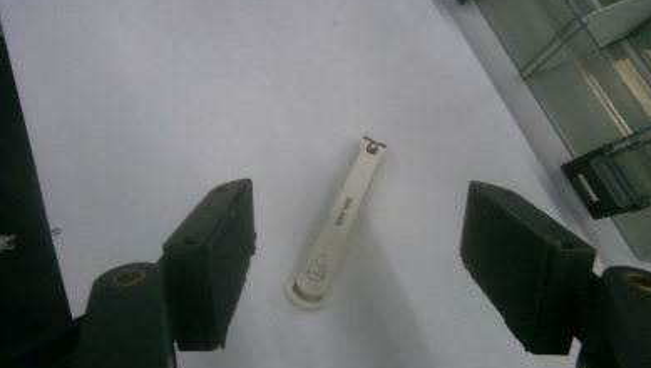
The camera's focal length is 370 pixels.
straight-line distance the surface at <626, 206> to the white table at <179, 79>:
19.0 cm
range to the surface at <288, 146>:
15.8 cm
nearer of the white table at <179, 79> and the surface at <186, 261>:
the surface at <186, 261>
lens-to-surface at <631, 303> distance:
5.9 cm
